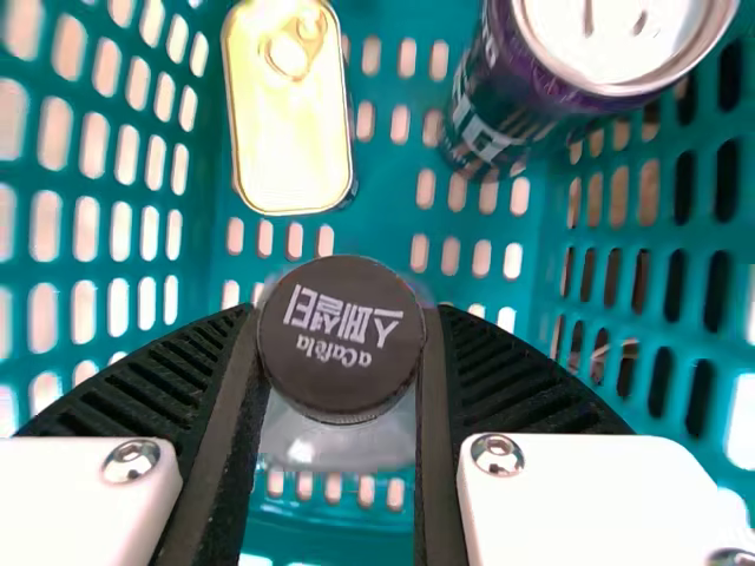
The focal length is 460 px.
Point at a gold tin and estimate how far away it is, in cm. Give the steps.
Location: (281, 44)
Endpoints: (229, 111), (347, 101)
Apparent span = √((347 − 229)² + (111 − 101)²) = 118 px
True span ≈ 5.6 cm
Depth = focal length × true span / apparent span = 460 × 5.6 / 118 = 21.8 cm
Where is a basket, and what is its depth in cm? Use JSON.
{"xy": [609, 252], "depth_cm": 19.7}
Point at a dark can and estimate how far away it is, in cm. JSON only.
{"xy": [549, 67], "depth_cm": 11.3}
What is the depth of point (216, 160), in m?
0.264
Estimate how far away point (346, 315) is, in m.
0.108
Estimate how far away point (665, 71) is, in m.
0.111
